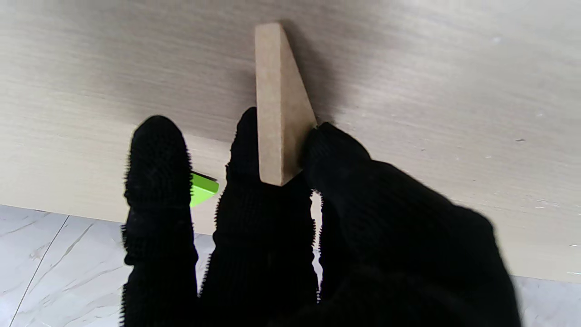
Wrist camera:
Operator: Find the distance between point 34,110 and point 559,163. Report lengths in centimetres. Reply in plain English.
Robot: 24.9 centimeters or so.
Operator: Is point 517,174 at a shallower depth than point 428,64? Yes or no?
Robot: no
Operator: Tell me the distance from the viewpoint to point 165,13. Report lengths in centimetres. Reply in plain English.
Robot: 6.7 centimeters or so.
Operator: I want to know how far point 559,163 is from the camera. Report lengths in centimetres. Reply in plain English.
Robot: I'd estimate 11.6 centimeters.
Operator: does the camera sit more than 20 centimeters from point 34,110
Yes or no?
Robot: no
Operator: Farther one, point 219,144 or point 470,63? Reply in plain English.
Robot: I think point 219,144.
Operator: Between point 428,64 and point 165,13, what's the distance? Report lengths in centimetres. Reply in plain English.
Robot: ~7.7 centimeters
